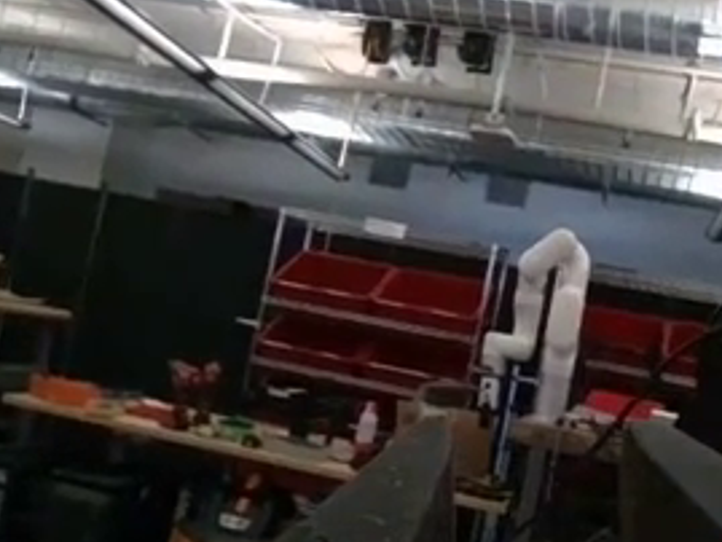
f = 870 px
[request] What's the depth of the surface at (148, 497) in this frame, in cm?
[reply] roughly 318.5 centimeters
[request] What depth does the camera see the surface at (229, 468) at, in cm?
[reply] roughly 337.4 centimeters
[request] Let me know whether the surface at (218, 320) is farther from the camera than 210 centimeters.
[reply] yep
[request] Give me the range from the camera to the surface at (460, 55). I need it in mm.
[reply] roughly 4636 millimeters
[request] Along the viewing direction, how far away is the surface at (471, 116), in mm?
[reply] roughly 4929 millimeters
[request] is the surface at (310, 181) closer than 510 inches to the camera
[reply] yep
